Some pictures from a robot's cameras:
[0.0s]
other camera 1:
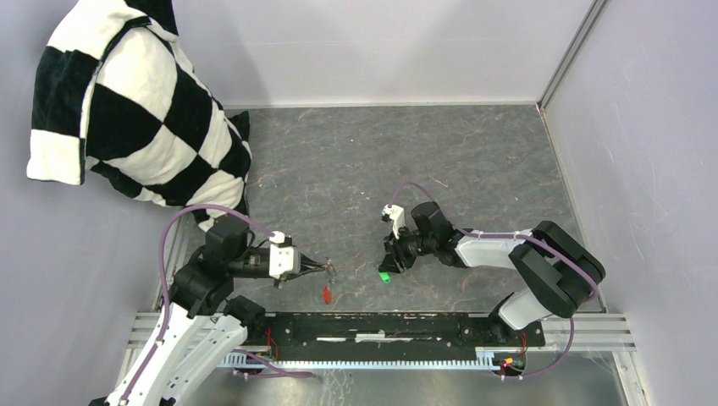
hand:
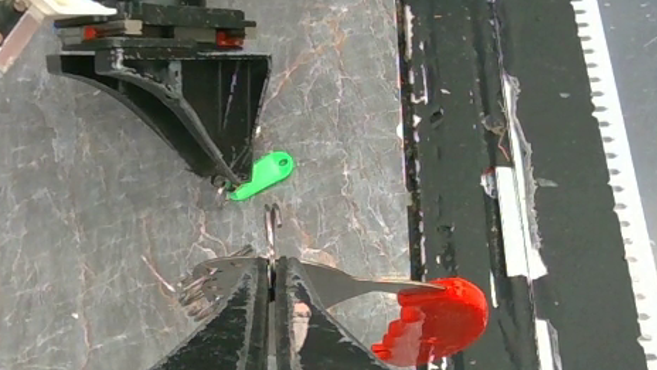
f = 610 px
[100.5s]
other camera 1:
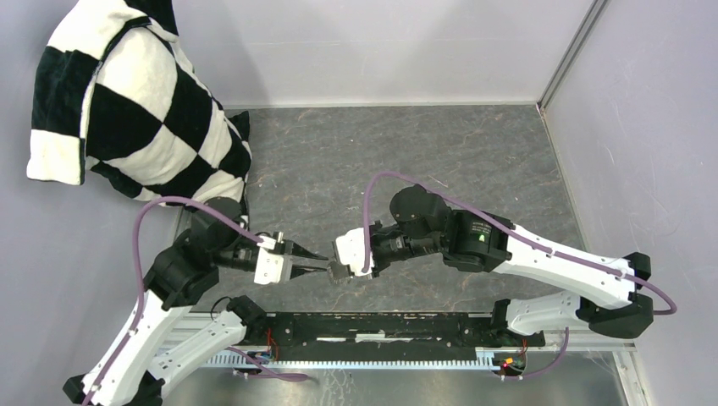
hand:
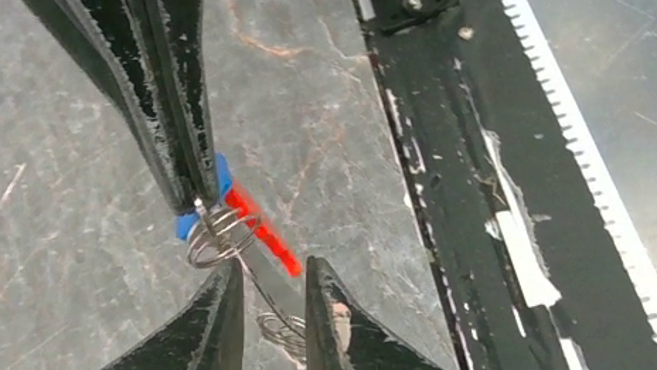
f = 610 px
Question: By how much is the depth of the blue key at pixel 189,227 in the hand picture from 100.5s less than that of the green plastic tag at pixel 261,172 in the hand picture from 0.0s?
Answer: 9.7 inches.

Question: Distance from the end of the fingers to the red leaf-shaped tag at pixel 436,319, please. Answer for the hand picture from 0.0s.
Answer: 2.5 inches.

